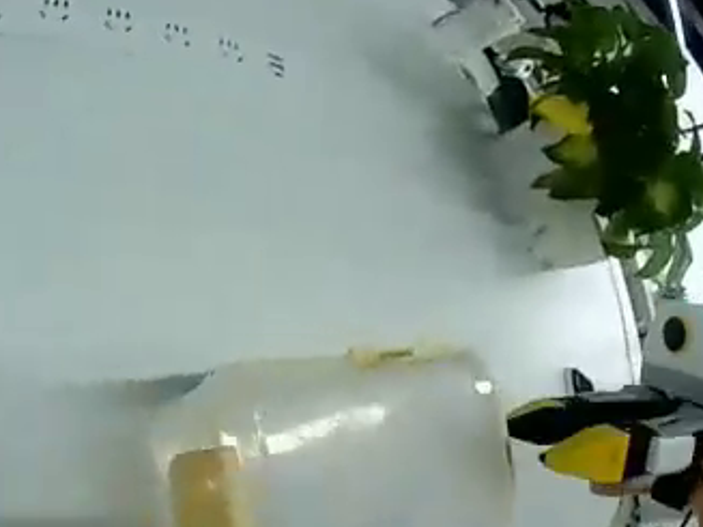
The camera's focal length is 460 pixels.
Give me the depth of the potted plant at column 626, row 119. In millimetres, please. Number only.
406
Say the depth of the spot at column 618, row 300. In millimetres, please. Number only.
1253
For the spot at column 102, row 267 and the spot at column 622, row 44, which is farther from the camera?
spot at column 622, row 44
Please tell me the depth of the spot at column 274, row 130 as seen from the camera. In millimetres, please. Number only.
302
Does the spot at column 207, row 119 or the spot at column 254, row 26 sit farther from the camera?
spot at column 254, row 26
